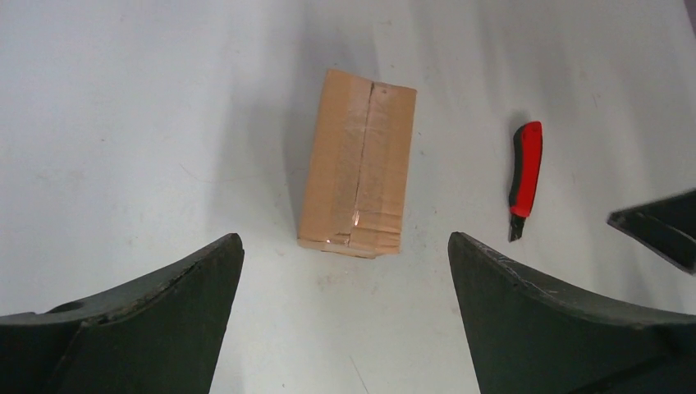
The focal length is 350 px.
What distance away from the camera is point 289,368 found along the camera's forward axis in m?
0.412

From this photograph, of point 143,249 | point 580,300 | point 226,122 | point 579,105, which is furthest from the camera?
point 579,105

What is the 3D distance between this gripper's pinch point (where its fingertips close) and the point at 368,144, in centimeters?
21.3

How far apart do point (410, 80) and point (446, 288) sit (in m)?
0.296

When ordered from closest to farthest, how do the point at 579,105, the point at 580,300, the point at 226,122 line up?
1. the point at 580,300
2. the point at 226,122
3. the point at 579,105

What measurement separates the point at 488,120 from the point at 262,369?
1.494 feet

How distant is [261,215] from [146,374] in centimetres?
36.7

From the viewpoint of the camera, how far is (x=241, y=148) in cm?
45.1

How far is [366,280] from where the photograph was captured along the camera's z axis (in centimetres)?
44.7

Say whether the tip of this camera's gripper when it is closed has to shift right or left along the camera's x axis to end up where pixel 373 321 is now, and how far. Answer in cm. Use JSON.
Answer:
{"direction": "right", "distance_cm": 3.0}

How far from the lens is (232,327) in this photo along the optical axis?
1.344 ft

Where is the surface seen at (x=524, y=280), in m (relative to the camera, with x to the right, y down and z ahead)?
(0.046, 0.022, 0.092)

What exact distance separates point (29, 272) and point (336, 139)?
0.369 meters

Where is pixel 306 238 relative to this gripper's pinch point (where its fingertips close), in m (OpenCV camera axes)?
(-0.038, 0.020, 0.177)

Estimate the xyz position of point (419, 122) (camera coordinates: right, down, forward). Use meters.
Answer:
(0.099, -0.107, 0.502)

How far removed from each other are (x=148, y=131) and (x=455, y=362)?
48.3cm

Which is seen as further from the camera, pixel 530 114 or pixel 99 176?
pixel 530 114

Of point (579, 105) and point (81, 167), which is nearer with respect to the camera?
point (81, 167)

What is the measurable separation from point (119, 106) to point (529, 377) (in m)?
0.508

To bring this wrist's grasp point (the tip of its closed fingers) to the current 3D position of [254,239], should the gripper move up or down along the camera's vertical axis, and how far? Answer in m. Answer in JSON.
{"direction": "down", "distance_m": 0.033}

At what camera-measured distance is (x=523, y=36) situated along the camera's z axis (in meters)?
0.566

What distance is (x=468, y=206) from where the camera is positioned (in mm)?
491

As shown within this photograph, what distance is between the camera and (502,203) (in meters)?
0.501

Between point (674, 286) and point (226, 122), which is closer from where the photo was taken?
point (226, 122)

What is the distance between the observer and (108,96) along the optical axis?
0.435 meters

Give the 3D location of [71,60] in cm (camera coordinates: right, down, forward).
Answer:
(-34.8, -17.2, 43.6)

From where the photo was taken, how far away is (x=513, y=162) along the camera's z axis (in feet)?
1.696
